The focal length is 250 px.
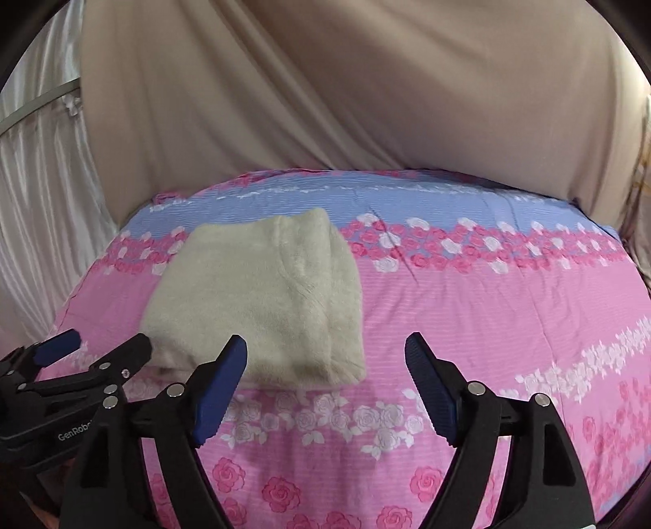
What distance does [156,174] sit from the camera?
522 millimetres

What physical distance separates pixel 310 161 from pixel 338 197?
0.592ft

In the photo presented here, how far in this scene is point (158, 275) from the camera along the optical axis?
0.41 metres

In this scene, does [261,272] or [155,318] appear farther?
[261,272]

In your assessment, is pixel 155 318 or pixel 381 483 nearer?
pixel 381 483

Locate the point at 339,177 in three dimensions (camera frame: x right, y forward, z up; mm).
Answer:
(30, 600, 245)

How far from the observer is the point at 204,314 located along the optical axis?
0.758 feet

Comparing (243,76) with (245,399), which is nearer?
(245,399)

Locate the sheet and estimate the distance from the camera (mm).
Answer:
(488, 309), 300 mm

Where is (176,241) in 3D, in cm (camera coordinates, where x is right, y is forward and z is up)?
(-32.4, 46.9, 7.1)

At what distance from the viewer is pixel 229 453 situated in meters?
0.21

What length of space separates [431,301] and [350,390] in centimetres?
16.2

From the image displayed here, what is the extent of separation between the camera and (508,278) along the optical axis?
0.33 meters

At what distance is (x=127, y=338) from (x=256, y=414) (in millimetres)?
273

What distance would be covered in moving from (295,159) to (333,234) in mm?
371

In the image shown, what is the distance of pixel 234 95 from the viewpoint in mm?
439

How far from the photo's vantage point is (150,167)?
0.49m

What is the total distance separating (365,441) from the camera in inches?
8.29
